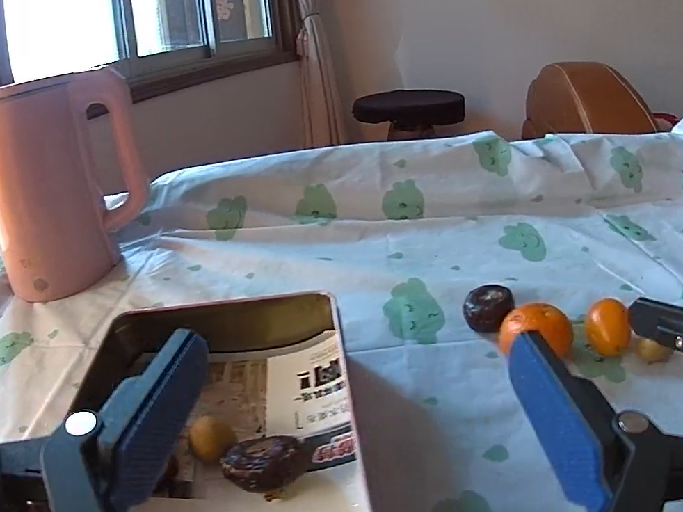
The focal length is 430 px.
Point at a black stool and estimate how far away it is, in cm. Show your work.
Pixel: (412, 113)
Endpoints: (352, 115), (464, 115)
Span in the image = 464 - 352 = 112 px
Actual span ≈ 58.1 cm
Distance from the camera = focal length × actual span / span in the image = 430 × 58.1 / 112 = 223.1 cm
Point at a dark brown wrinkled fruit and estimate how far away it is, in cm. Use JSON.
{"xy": [489, 304], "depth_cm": 27.3}
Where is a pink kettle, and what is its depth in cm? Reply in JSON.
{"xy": [53, 222], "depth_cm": 33.7}
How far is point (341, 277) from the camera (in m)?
0.350
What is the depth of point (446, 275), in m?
0.345
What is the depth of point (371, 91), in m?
2.623
